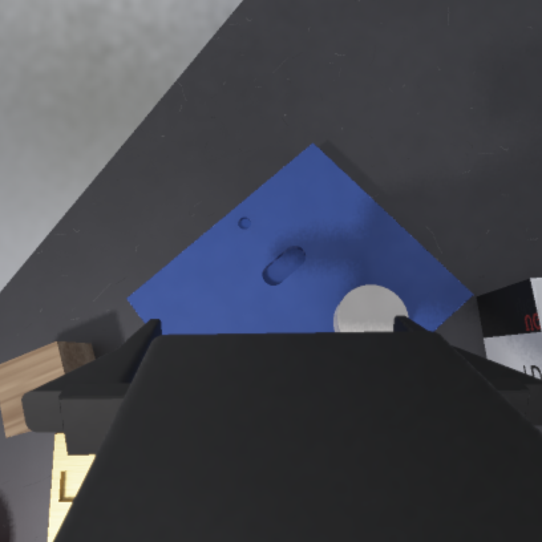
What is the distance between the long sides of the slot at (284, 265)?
0.013 meters.
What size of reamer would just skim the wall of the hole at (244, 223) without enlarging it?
0.008 meters.
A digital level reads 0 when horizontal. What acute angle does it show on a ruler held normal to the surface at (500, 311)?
0°.
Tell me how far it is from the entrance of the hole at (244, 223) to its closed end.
0.003 meters.
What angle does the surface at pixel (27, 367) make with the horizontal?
0°.
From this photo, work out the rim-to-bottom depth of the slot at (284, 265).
0.006 meters.
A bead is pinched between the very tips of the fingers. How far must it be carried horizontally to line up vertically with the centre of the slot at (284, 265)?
0.041 meters.
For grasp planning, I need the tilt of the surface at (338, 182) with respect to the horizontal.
0°.
